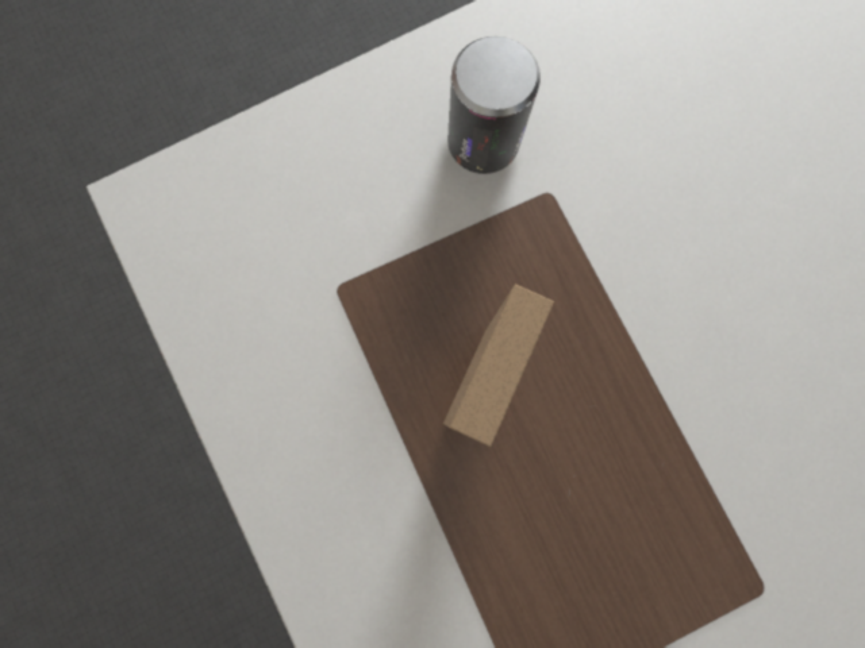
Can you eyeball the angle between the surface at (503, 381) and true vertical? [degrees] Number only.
90

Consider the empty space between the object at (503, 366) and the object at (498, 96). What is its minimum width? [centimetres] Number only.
15.9

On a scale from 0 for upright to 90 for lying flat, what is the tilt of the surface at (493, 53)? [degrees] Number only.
90

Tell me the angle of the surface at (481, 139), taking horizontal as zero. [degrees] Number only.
90

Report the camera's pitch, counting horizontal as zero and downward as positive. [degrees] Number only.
80

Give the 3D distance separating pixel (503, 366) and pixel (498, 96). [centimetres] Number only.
23.7

